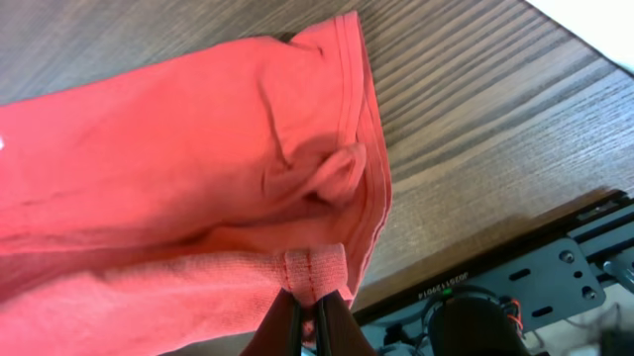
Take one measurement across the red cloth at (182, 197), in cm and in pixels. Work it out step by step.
Actual size ≈ 24.6 cm
Edge pixels: (150, 66), (216, 336)
Size in the image = sqrt((216 - 150)^2 + (336 - 66)^2) = 278 px
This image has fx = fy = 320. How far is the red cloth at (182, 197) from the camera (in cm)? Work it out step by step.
Depth = focal length * actual size / size in the image = 320 * 24.6 / 278 = 28.3 cm
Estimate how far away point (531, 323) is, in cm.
25.9
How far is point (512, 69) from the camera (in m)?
0.227
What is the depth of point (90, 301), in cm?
29.3
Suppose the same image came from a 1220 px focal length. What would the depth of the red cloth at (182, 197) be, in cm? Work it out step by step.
Depth = focal length * actual size / size in the image = 1220 * 24.6 / 278 = 108.0 cm
